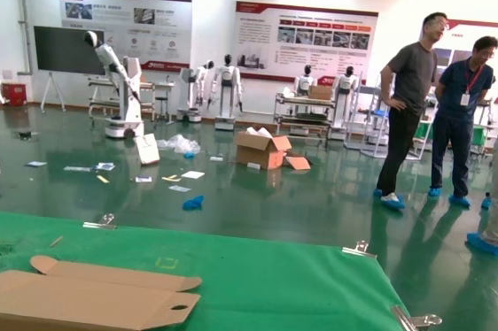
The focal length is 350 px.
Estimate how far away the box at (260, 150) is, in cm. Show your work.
Actual span ≈ 59.1 cm
Edges: (237, 148), (283, 153)
Span in the image = √((283 - 237)² + (153 - 148)²) = 46 px
Depth = focal length × actual span / span in the image = 350 × 59.1 / 46 = 449.7 cm
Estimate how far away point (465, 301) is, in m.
1.995
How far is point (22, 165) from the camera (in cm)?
362.9
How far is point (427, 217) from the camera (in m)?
3.268
